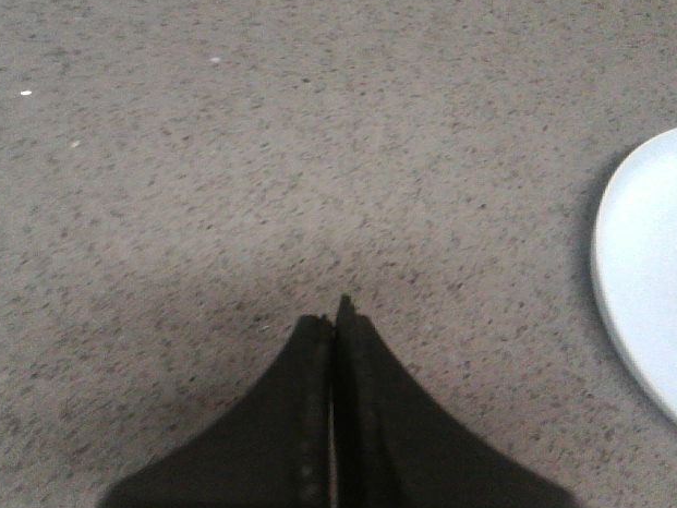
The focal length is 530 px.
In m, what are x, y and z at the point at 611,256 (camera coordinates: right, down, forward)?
(0.134, 0.001, 0.265)

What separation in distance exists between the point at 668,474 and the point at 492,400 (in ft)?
0.272

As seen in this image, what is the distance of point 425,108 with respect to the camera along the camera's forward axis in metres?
0.289

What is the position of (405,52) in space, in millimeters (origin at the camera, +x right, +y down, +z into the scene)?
(38, -114, 300)

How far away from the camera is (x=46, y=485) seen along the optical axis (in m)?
0.207

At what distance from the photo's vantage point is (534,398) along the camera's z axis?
243 millimetres

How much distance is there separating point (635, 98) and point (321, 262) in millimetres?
211

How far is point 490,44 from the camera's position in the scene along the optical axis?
0.310 m

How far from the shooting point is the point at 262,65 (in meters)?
0.284

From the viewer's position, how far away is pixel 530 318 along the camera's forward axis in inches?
10.06

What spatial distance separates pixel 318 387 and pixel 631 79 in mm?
313

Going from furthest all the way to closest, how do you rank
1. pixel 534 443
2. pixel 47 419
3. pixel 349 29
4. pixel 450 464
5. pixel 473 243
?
pixel 349 29
pixel 473 243
pixel 534 443
pixel 47 419
pixel 450 464

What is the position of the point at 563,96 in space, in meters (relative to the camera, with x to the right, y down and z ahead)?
(0.128, -0.090, 0.303)

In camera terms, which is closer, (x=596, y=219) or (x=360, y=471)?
(x=360, y=471)

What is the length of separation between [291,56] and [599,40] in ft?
0.616

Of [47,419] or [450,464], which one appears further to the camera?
[47,419]

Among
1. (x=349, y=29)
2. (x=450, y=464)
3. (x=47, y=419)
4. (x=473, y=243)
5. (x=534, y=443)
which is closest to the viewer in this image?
(x=450, y=464)

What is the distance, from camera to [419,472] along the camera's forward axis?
0.213ft

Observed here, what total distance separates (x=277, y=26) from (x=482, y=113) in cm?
12.4

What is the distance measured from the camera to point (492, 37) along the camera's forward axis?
312mm

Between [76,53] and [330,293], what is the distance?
0.180 m

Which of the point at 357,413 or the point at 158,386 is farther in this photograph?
the point at 158,386

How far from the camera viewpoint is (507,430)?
23.7cm
